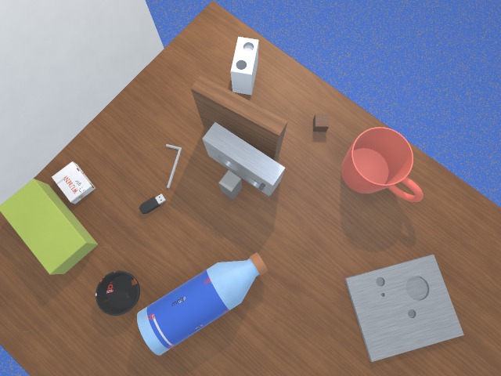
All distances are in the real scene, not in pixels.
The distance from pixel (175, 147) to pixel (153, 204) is 9.8 cm.
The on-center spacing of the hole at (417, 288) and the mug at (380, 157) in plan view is 19.1 cm.
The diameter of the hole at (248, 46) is 1.6 cm.
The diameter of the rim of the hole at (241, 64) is 1.6 cm.
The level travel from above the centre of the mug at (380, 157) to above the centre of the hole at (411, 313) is 22.1 cm.
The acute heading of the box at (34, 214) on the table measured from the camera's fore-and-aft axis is 44 degrees.
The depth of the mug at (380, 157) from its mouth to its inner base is 7.0 cm.
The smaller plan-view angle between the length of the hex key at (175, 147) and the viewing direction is 14 degrees.
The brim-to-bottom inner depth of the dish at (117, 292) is 2.2 cm.
